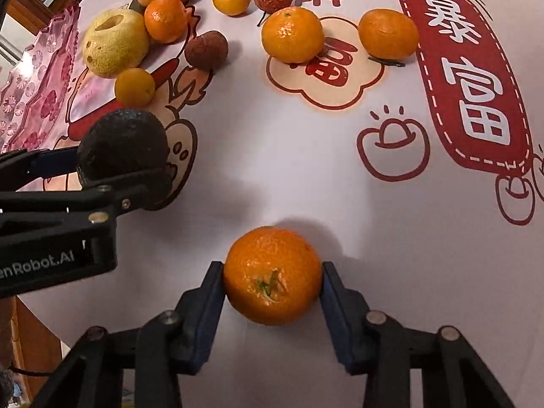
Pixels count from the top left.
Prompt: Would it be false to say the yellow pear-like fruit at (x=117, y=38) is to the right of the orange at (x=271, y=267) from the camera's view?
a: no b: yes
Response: b: yes

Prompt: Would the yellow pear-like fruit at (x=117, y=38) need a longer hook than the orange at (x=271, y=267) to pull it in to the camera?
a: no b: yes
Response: b: yes

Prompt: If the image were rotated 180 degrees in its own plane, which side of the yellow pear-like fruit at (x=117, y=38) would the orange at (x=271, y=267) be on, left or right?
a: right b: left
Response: b: left

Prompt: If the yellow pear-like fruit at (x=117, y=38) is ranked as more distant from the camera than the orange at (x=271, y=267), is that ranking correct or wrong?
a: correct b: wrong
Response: a: correct

